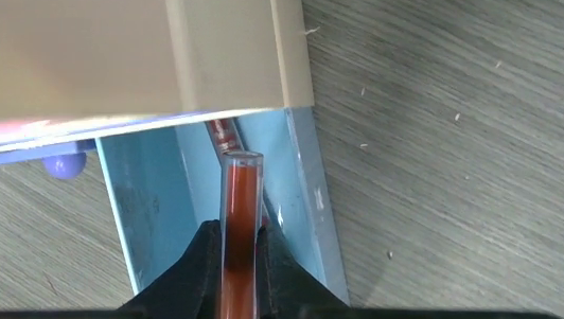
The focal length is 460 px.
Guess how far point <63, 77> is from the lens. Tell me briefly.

Roughly 0.062 metres.

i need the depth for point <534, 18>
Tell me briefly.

Maybe 0.203 metres.

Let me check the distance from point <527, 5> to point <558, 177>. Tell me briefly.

roughly 0.075 metres

